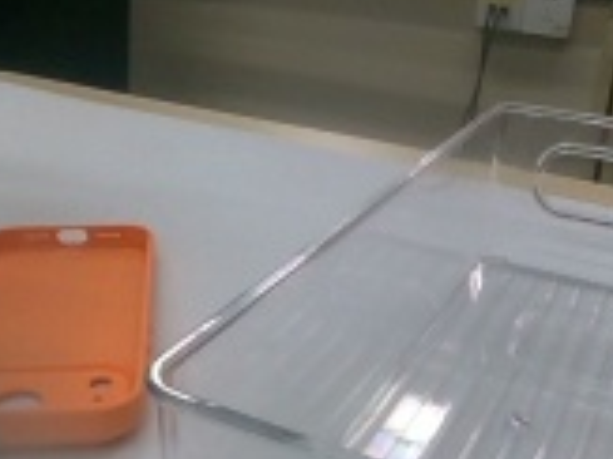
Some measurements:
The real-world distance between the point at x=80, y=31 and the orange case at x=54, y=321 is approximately 128.0 cm.
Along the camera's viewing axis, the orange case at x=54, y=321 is 30.7 cm out.
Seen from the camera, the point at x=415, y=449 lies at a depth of 24.6 cm.
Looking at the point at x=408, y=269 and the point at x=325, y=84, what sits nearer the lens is the point at x=408, y=269.
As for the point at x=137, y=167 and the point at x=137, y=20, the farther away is the point at x=137, y=20.
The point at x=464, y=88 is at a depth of 155.1 cm.
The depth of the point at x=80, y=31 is 148.6 cm.
